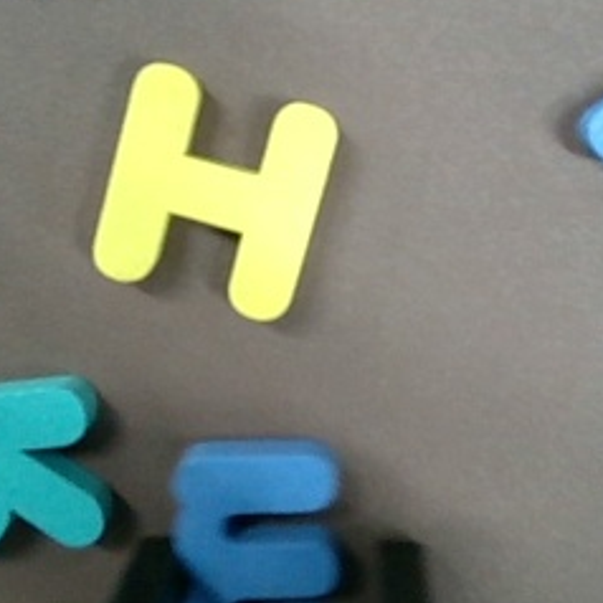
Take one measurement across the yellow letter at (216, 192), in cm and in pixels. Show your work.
True span ≈ 2.9 cm
Endpoints: (115, 164), (313, 220)
Span in pixels = √((313 - 115)² + (220 - 164)²) = 206 px
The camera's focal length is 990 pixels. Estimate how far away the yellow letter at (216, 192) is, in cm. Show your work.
Depth = focal length × true span / span in pixels = 990 × 2.9 / 206 = 13.9 cm
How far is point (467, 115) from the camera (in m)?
0.14
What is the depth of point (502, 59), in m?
0.14
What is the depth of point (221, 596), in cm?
14.9
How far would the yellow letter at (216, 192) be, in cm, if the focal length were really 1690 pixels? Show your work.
Depth = focal length × true span / span in pixels = 1690 × 2.9 / 206 = 23.8 cm
